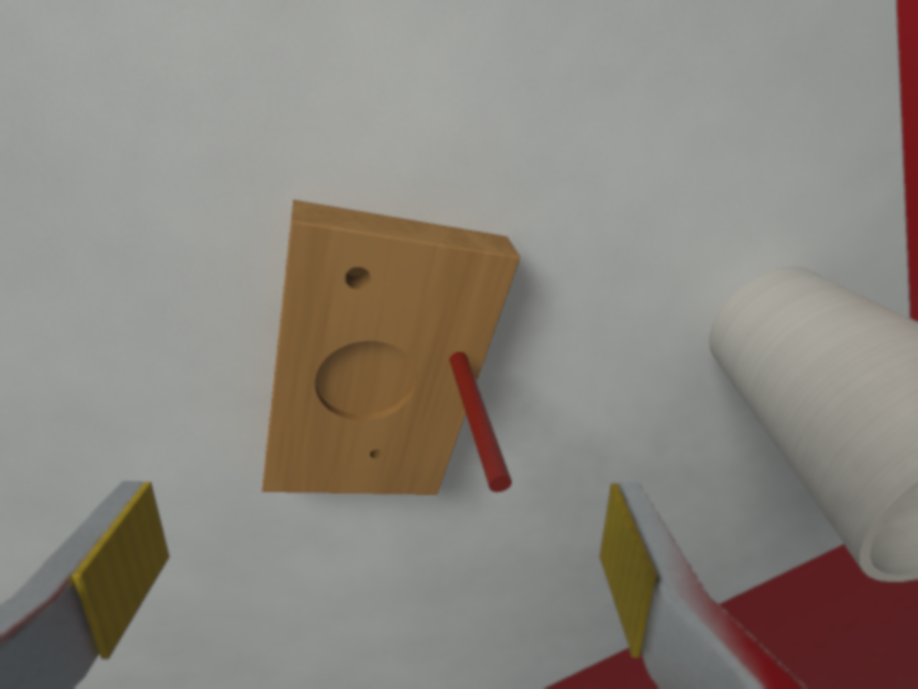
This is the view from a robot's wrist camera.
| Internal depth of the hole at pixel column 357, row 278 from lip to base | 0.8 centimetres |
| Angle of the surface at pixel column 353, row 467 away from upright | 90° |
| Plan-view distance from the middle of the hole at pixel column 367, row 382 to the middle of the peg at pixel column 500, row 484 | 3.0 centimetres |
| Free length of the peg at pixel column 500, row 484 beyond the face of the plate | 5.3 centimetres |
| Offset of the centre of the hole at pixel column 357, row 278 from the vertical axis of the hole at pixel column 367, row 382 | 3.8 centimetres |
